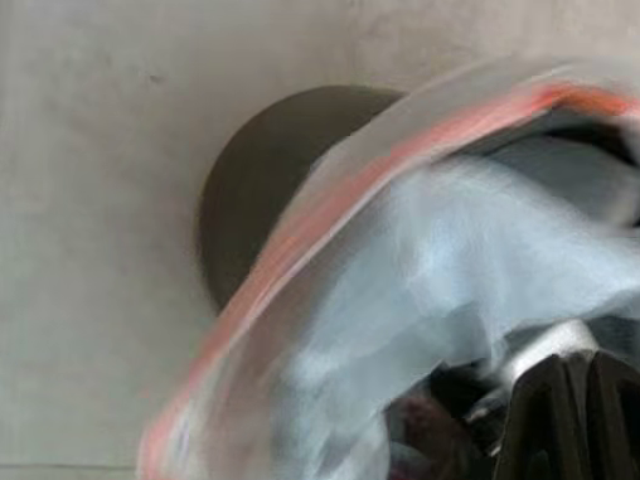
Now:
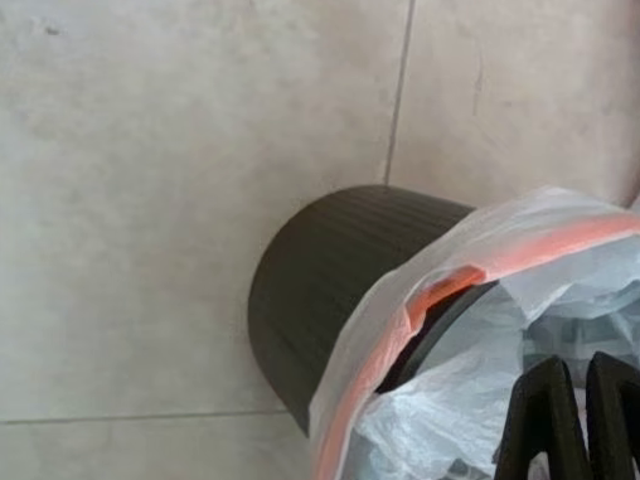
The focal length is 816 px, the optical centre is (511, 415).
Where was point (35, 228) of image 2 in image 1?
[109, 273]
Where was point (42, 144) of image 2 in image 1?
[127, 189]
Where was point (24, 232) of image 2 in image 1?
[97, 276]
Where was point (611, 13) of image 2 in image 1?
out of view
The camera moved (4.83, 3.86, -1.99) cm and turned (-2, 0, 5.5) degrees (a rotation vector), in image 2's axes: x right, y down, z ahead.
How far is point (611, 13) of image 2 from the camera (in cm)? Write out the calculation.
In image 1: out of view, so can't triangulate
Depth by eye ≈ 68.8 cm
